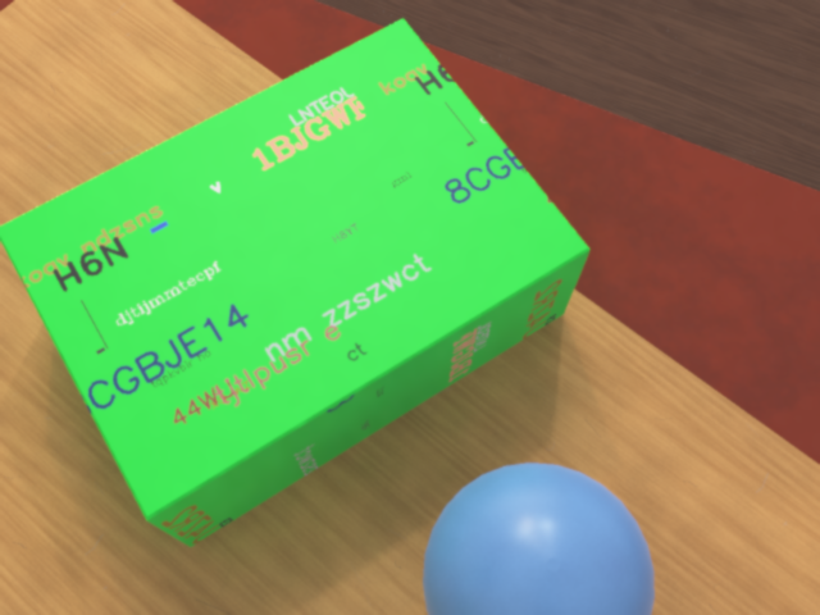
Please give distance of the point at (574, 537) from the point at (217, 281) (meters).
0.130
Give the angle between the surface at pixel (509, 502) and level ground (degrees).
37
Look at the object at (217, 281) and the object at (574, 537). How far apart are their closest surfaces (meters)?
0.038
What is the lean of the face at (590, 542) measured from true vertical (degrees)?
67
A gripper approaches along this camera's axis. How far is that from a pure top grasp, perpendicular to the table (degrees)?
23
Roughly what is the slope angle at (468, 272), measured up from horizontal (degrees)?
0
